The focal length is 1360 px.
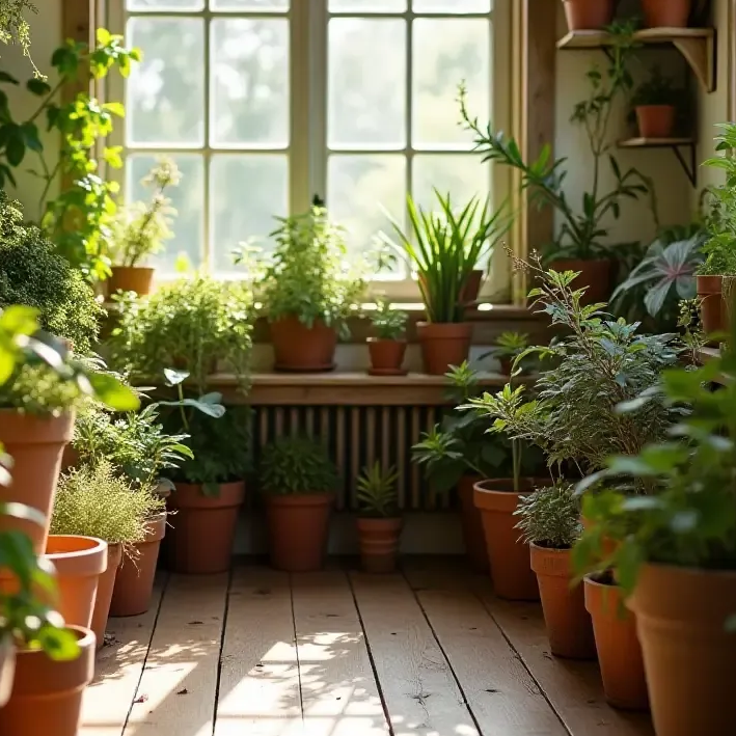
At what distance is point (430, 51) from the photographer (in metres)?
4.91

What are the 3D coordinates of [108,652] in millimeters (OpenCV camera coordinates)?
(-684, 749, 3597)

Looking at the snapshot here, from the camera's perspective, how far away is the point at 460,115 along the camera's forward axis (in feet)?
16.2

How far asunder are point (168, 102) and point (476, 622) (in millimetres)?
2193

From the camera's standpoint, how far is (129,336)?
14.5 ft

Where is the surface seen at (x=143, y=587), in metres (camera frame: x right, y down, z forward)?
(-0.66, 0.64, 4.00)

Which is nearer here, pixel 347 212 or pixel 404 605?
pixel 404 605

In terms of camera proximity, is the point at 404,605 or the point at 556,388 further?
the point at 404,605

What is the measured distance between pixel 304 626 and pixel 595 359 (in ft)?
3.84

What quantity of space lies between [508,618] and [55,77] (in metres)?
2.41

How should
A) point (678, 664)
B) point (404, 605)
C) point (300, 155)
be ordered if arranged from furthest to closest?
point (300, 155)
point (404, 605)
point (678, 664)

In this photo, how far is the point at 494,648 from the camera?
3.66 m

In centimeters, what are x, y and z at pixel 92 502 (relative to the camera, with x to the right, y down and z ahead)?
(-70, 34, 347)

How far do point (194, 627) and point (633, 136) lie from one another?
2.27 metres

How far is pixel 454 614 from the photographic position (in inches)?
159

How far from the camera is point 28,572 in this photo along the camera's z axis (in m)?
1.95

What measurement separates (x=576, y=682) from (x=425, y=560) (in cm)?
151

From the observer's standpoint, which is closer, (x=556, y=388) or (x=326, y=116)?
(x=556, y=388)

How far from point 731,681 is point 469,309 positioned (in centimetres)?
269

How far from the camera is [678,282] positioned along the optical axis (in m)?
3.96

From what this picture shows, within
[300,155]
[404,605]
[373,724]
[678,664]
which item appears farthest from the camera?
[300,155]

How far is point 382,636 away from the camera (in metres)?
3.76

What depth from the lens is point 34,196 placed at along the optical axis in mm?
4701
